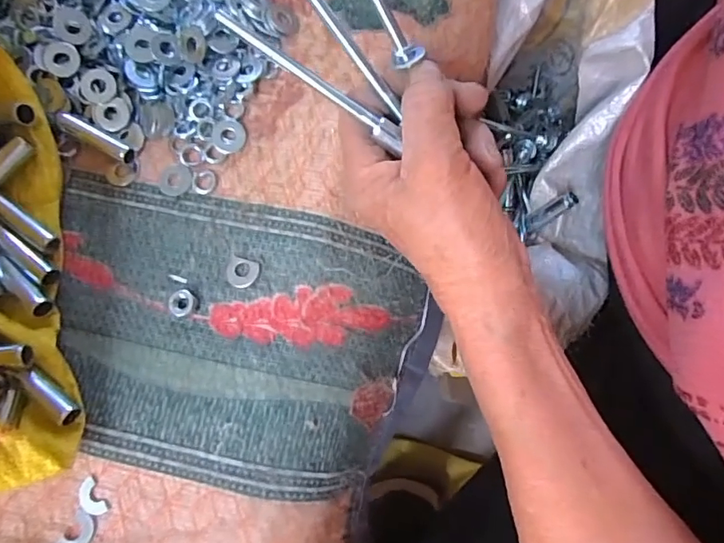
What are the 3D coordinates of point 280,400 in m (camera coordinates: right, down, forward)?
(-0.040, 0.063, 0.247)

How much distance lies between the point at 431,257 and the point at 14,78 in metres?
0.24

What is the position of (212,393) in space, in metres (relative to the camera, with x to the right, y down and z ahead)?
(-0.074, 0.060, 0.248)

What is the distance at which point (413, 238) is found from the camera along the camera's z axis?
0.22m

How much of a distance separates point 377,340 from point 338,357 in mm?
27

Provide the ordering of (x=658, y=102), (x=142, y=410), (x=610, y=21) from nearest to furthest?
(x=142, y=410)
(x=658, y=102)
(x=610, y=21)

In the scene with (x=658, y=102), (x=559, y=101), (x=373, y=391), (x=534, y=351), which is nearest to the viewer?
(x=534, y=351)

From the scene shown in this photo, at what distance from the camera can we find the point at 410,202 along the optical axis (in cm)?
21.9

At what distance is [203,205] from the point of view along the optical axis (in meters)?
0.27

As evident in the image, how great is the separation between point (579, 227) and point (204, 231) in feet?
0.99

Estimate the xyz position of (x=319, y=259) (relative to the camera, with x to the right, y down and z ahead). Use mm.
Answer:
(-22, -6, 260)

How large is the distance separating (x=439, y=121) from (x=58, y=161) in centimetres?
20.5

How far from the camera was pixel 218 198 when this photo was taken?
274 mm

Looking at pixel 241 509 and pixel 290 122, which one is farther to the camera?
pixel 290 122

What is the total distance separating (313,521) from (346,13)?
276 millimetres

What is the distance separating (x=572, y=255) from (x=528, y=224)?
44mm

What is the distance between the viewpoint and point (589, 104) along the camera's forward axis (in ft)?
1.34

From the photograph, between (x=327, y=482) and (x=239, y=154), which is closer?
(x=327, y=482)

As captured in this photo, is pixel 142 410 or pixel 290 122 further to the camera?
pixel 290 122

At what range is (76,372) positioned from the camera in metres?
0.25

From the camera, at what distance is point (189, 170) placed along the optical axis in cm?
27.7

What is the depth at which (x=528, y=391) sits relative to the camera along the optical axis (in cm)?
21.7

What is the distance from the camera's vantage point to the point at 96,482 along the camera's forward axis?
9.45 inches
